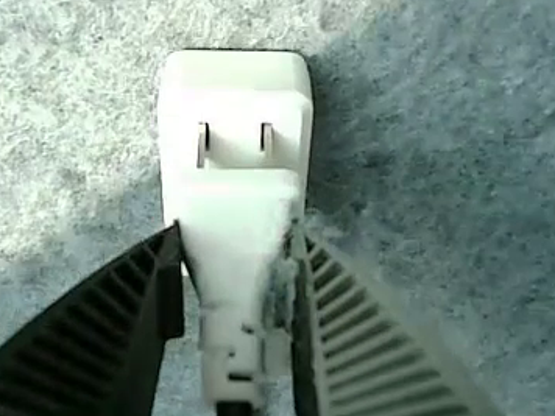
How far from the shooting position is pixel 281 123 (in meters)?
0.124

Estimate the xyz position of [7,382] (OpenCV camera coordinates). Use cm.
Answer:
(-3.4, 2.2, 8.9)

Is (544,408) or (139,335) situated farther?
(544,408)

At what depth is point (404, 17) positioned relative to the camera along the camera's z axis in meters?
0.122

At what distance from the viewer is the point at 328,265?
0.382 feet

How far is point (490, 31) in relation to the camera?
0.412 feet

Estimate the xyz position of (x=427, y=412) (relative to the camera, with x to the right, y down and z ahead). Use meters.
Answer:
(0.017, 0.023, 0.085)

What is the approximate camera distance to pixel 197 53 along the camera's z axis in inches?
4.82

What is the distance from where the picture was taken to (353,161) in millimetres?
145

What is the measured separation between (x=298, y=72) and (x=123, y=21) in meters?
0.032

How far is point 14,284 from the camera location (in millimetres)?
163

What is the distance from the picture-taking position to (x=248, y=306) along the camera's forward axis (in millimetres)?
129

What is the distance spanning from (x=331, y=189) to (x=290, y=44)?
0.037m

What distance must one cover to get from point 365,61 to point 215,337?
0.186ft

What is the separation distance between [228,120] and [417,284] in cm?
7.5

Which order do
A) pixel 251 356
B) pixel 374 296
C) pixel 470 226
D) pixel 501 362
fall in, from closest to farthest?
pixel 374 296, pixel 251 356, pixel 470 226, pixel 501 362

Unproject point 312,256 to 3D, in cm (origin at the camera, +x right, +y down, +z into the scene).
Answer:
(0.6, 0.8, 11.9)

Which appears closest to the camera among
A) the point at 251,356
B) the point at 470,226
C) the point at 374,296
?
the point at 374,296

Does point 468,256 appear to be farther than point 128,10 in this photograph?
Yes

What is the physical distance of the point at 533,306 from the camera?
187 mm

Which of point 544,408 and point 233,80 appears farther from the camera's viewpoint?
point 544,408

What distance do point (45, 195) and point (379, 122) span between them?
2.74 inches
